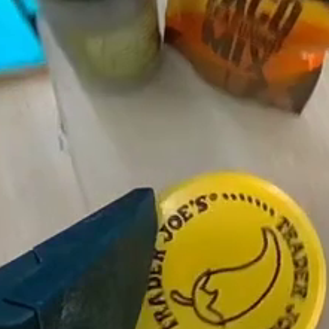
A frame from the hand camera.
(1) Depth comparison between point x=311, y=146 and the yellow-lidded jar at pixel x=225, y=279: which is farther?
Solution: I think point x=311, y=146.
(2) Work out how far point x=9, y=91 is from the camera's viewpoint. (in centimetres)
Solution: Its depth is about 39.3 centimetres.
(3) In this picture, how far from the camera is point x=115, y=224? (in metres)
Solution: 0.090 metres.
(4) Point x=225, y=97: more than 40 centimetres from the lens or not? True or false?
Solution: False.
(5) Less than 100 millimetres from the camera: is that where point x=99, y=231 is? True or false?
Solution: True.
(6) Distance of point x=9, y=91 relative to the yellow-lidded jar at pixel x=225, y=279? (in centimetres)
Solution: Estimated: 32.0 centimetres.
